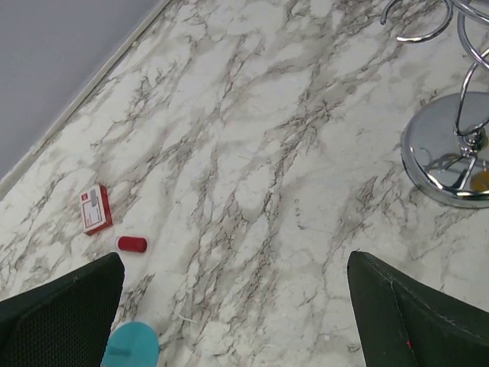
1. Suppose the fingers open to 20 mm. Is the red-and-white box near (95, 206) too wide to slip between them? (yes/no)
Yes
2. State which way the small red cap near (130, 244) must move sideways for it to be horizontally centred in the photo.
Right
3. To move the small red cap near (130, 244) onto the spot where the red-and-white box near (95, 206) is, which way and how far in camera left/right, up/down and forward/back?
63 mm to the left, 51 mm up, 41 mm forward
